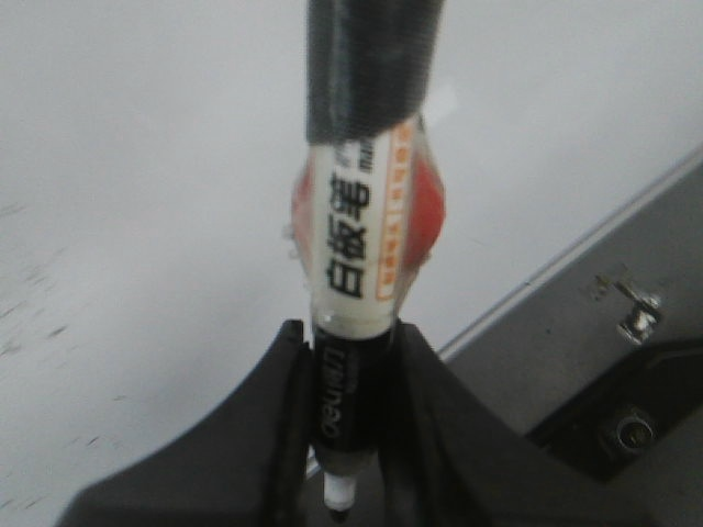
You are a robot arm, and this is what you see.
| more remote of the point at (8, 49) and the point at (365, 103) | the point at (8, 49) |
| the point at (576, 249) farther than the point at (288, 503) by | 33.6 cm |
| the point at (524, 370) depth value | 107.1 cm |
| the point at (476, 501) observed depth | 6.1 cm |
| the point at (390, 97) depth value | 7.6 cm |
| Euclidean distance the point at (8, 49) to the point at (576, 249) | 36.8 cm |
